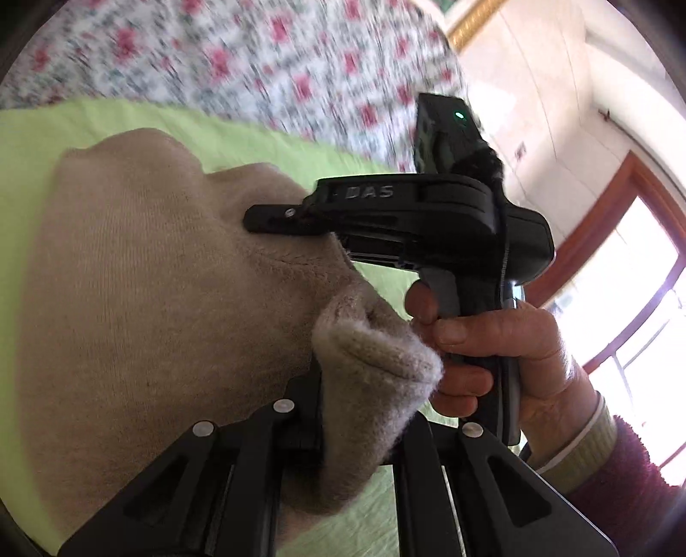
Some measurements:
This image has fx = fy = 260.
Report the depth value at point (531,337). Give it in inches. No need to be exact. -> 4 inches.
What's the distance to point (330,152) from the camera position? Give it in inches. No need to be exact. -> 16 inches.
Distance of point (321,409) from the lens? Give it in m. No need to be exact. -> 0.08 meters.
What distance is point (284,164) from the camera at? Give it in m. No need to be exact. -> 0.33 meters.
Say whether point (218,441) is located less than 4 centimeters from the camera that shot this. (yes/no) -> No.
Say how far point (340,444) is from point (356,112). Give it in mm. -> 495 millimeters.
